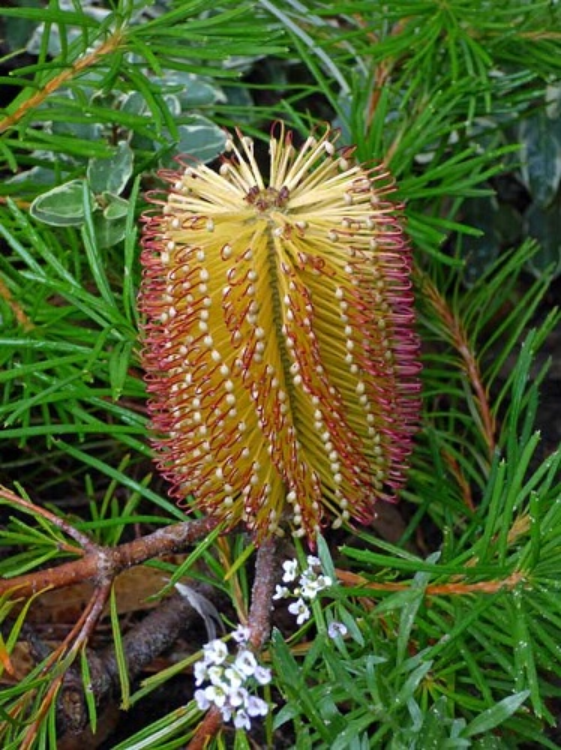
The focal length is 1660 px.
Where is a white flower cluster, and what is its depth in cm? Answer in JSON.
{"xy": [231, 681], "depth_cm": 47.4}
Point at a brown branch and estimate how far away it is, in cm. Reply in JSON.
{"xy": [134, 657], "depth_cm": 57.1}
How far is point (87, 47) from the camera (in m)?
0.558
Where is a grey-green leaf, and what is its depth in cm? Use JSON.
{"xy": [60, 206], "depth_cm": 58.6}
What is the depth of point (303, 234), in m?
0.480
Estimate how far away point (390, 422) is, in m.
0.517
